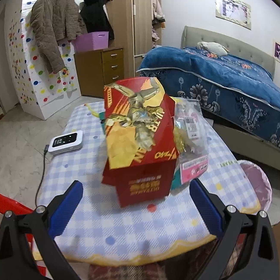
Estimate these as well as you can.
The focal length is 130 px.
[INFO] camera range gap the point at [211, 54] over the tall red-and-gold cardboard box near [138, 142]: 51.5 inches
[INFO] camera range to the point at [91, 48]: 43.8 inches
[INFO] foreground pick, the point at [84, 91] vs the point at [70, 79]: the point at [70, 79]
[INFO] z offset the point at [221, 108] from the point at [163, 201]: 13.6 inches
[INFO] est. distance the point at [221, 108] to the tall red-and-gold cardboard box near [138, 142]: 23.1 inches
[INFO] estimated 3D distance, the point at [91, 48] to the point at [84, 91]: 23.5 inches
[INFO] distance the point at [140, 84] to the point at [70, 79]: 61.6 inches
